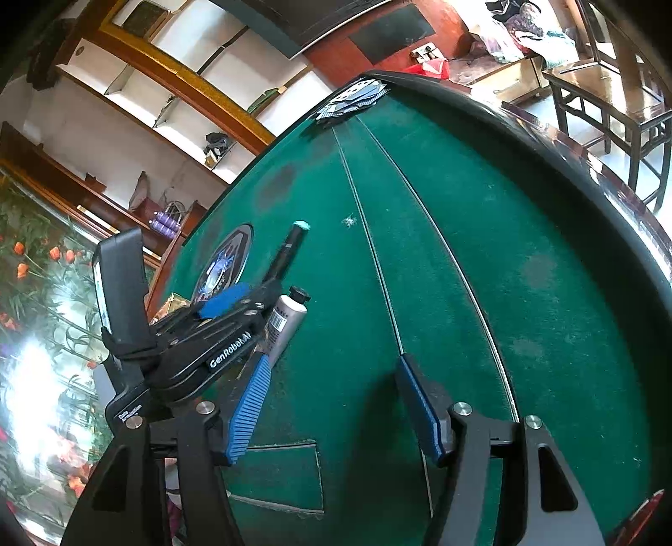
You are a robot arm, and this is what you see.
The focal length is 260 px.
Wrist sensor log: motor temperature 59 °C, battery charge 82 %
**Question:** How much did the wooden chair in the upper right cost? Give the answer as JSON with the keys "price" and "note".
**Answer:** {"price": null, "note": "The photo can't show what the chair cost."}

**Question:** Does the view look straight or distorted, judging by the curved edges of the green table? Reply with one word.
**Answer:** Distorted

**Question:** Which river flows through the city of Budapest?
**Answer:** The Danube flows through Budapest.

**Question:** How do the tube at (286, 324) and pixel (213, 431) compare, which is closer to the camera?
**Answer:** Pixel (213, 431)

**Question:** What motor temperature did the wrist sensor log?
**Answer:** 59 °C

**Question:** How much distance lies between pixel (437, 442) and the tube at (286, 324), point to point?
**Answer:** 5.5 in

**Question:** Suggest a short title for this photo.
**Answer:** Gripper over a green card table

